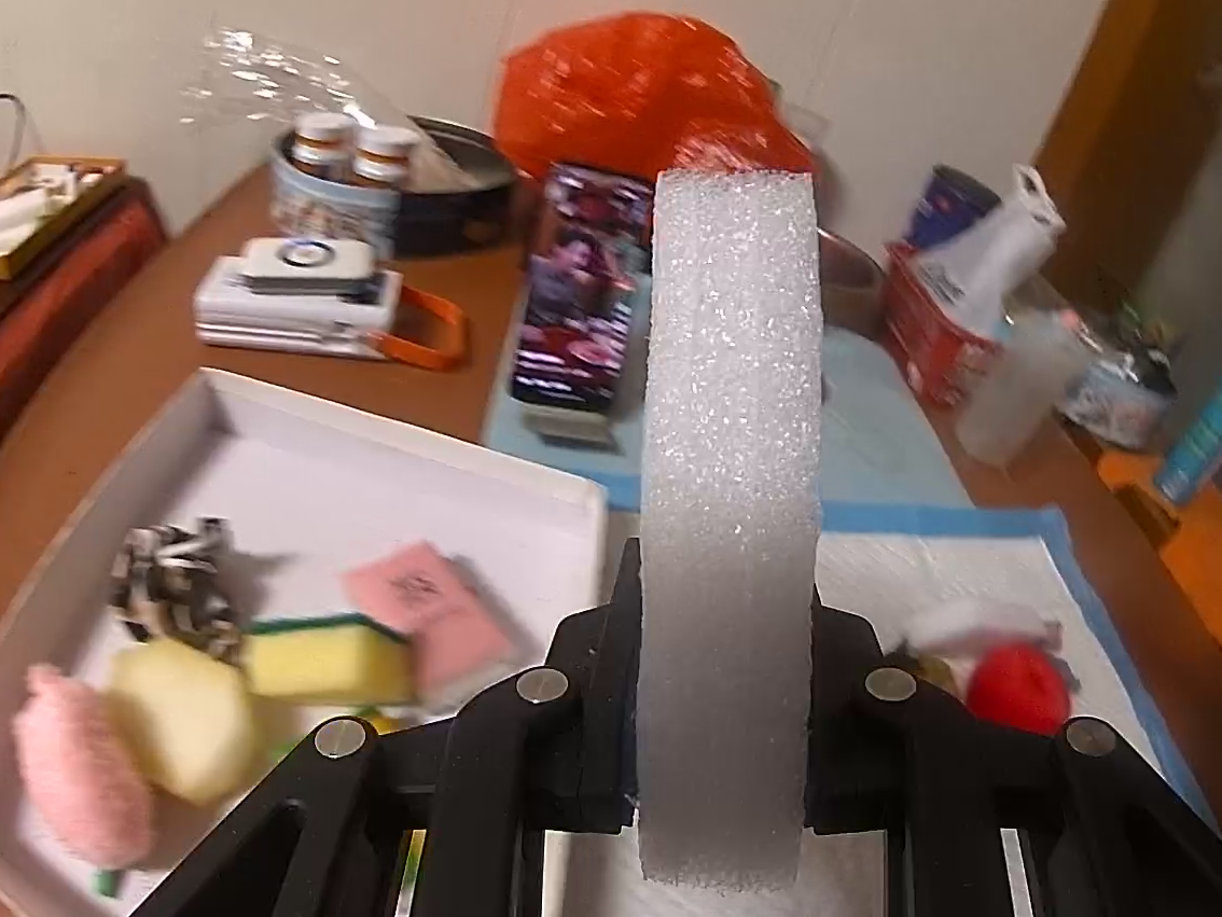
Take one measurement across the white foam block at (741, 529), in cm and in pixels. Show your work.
Physical size: about 1.9 cm
Edge pixels: (642, 528), (817, 531)
Size in the image = sqrt((817 - 642)^2 + (531 - 528)^2) = 175 px
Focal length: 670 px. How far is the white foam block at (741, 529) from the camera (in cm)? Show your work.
Distance = focal length * physical size / size in the image = 670 * 1.9 / 175 = 7.3 cm
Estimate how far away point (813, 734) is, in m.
0.071
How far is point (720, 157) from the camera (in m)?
0.578
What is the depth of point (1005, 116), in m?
0.852
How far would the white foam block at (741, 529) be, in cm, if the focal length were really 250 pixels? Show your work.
Distance = focal length * physical size / size in the image = 250 * 1.9 / 175 = 2.7 cm
